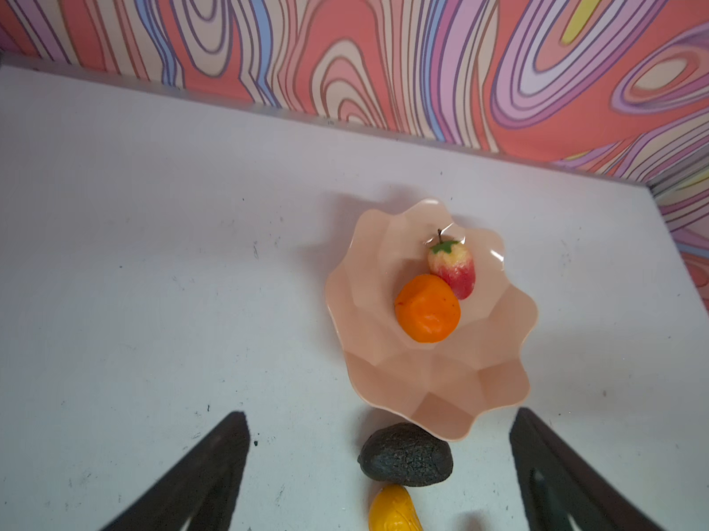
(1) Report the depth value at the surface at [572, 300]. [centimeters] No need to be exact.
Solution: Close to 45 centimeters.
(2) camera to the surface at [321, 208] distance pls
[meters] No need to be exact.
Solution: Its depth is about 0.41 meters.
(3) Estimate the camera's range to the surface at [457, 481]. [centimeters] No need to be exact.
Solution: Looks like 32 centimeters.
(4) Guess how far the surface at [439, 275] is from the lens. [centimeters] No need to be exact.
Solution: It's about 36 centimeters away.
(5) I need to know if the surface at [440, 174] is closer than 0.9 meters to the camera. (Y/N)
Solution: Y
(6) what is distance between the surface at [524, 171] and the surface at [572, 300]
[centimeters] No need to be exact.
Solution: The distance is about 24 centimeters.
